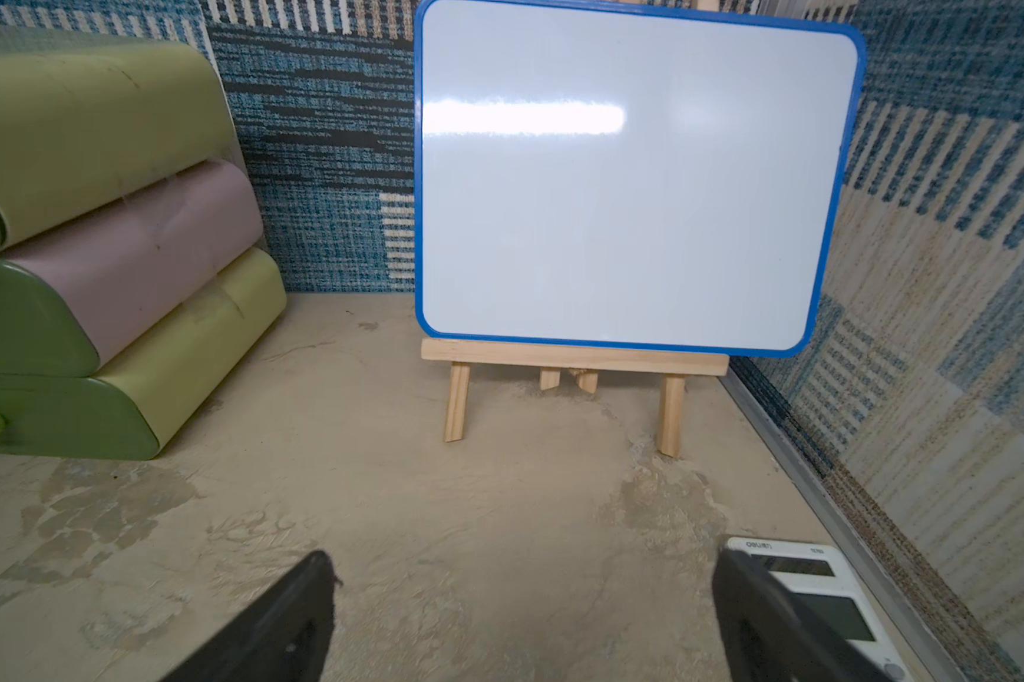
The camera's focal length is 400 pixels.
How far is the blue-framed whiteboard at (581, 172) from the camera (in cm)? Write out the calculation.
Real size ~ 29.8 cm
Endpoints: (415, 163), (840, 187)
Apparent size = sqrt((840 - 415)**2 + (187 - 163)**2) = 426 px
Distance = focal length * real size / apparent size = 400 * 29.8 / 426 = 28.0 cm
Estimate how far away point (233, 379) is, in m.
0.37
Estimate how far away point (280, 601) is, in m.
0.08
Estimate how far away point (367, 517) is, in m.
0.27
